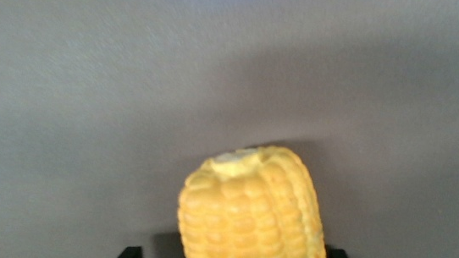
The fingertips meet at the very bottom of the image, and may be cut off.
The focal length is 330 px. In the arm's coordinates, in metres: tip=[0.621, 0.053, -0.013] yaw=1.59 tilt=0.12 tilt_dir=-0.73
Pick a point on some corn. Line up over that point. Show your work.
Corn: pixel (250, 217)
Going straight down, the gripper lands at: (238, 257)
Offset right in the picture ≈ 0.011 m
Offset up in the picture ≈ 0.043 m
Picture right, in the arm's axes = (cos(yaw), sin(yaw)) = (cos(1.59), sin(1.59)) = (-0.019, 1.000)
Picture up, in the arm's axes = (-sin(yaw), cos(yaw)) = (-1.000, -0.019)
Move = offset right × picture right + offset up × picture up = 0.011 × (-0.019, 1.000) + 0.043 × (-1.000, -0.019) = (-0.043, 0.010) m
Goal = tip + move = (0.621, 0.053) + (-0.043, 0.010) = (0.578, 0.063) m
Length of the move = √((-0.043)² + 0.010²) = 0.044 m
Lined up to begin with (within 0.02 m)? 0.044 ≥ 0.02, so no
